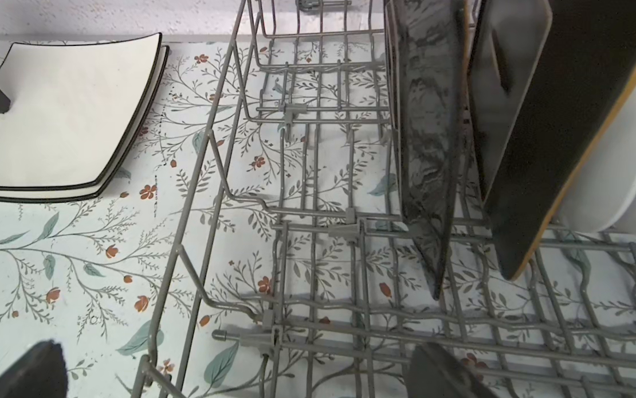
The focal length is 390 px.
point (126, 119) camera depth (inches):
14
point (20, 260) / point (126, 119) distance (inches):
6
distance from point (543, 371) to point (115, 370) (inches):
11
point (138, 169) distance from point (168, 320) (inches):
6
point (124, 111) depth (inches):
14
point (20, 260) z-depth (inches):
12
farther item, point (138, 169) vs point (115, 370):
point (138, 169)
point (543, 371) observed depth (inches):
11
